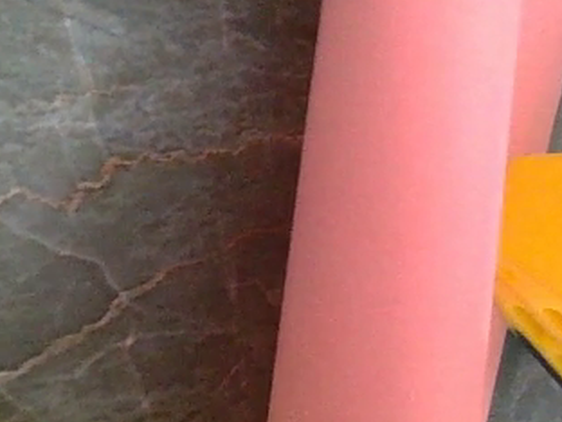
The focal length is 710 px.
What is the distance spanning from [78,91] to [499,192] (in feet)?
0.157

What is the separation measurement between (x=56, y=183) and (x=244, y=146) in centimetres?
2.7

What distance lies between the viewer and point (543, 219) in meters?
0.118

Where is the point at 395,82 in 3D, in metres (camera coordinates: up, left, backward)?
(0.013, -0.012, -0.073)

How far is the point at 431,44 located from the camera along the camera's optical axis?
7.3 centimetres

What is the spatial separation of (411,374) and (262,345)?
38 mm

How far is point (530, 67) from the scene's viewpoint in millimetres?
140

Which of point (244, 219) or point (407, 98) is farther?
point (244, 219)

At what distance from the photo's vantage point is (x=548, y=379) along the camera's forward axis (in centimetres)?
17.1

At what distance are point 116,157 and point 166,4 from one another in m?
0.019

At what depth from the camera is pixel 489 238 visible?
7.6 cm

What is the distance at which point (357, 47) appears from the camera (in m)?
0.075

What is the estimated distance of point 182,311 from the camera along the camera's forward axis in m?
0.093

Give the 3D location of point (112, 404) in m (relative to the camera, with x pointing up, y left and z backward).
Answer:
(-0.024, 0.020, -0.088)

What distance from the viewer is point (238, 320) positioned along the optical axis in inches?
3.93

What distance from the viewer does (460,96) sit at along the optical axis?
0.241 ft

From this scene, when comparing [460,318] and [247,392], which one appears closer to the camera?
[460,318]

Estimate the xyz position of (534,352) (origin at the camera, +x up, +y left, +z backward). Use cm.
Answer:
(-3.1, -5.6, -15.1)

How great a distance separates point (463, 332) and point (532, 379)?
4.14 inches

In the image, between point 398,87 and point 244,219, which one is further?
point 244,219
